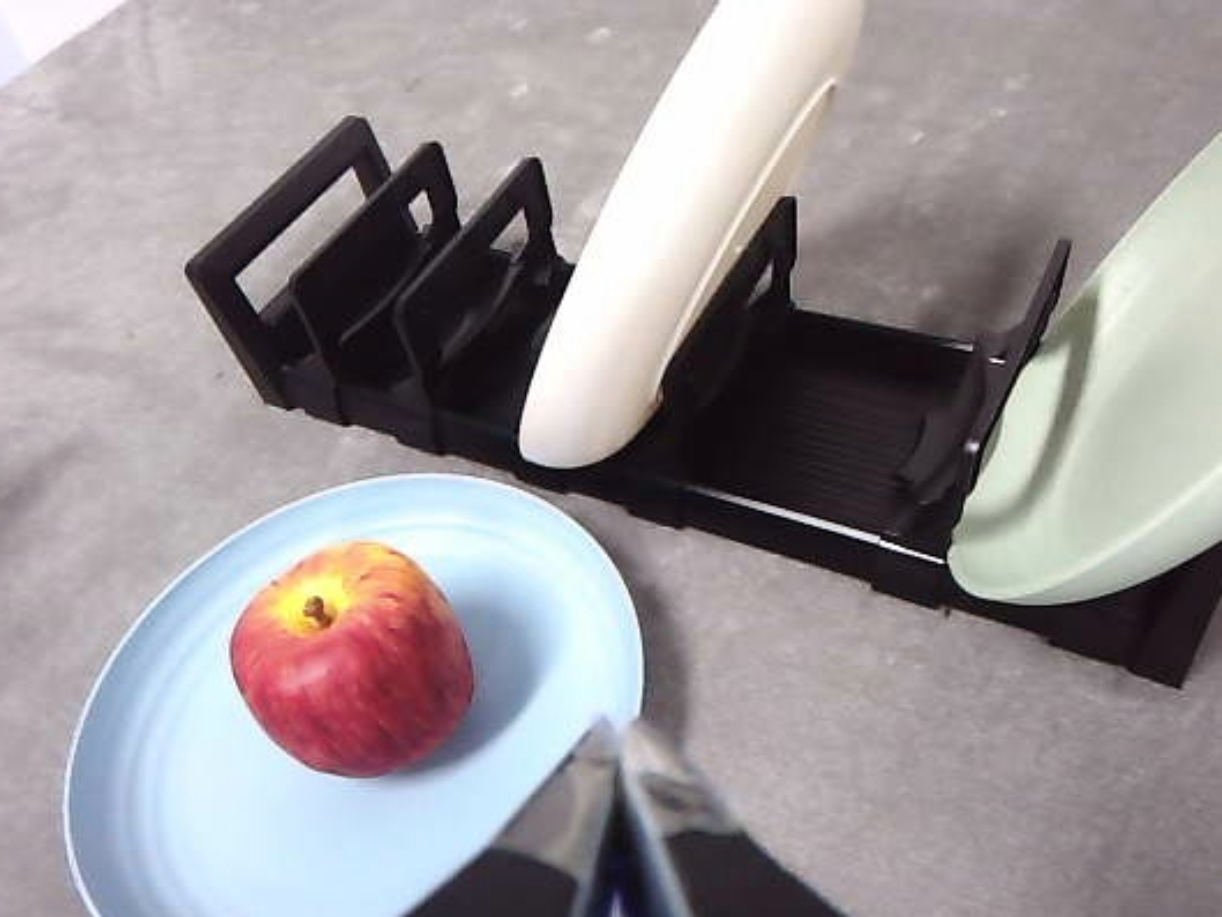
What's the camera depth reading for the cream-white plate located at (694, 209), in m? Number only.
0.268

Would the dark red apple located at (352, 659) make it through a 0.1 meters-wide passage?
Yes.

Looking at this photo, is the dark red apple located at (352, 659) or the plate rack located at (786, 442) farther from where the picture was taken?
plate rack

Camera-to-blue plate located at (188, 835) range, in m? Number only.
0.349

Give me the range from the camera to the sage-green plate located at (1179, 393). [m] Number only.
0.321

